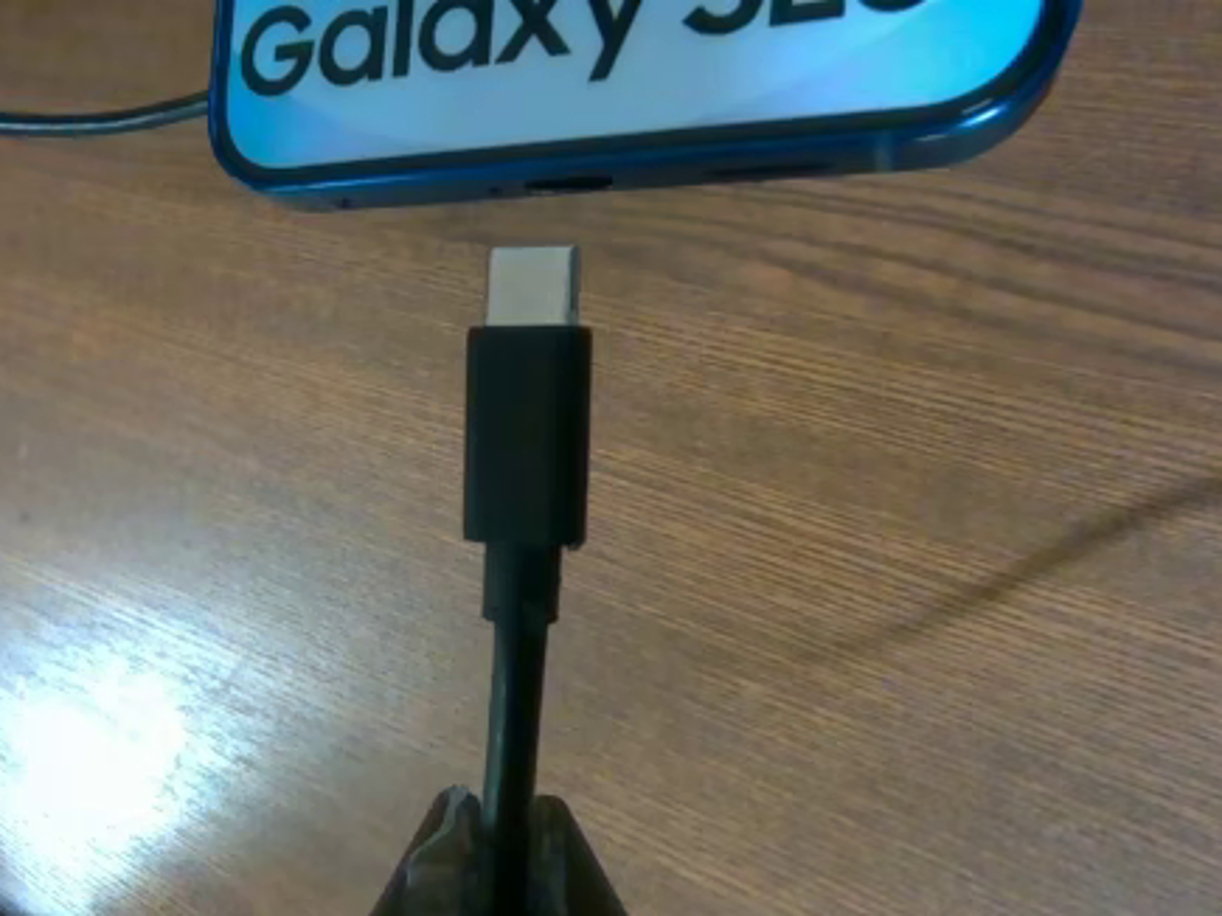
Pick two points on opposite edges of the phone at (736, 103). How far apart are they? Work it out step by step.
True size ≈ 7.4 cm
Opposite edges: (212, 103), (1037, 103)
Apparent size = 1037 - 212 = 825 px
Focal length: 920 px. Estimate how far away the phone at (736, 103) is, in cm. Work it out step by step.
Distance = focal length * true size / apparent size = 920 * 7.4 / 825 = 8.3 cm
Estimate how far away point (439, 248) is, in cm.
31.8
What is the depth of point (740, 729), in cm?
26.0
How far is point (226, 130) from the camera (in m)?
0.091
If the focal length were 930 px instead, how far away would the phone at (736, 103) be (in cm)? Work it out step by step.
Distance = focal length * true size / apparent size = 930 * 7.4 / 825 = 8.3 cm
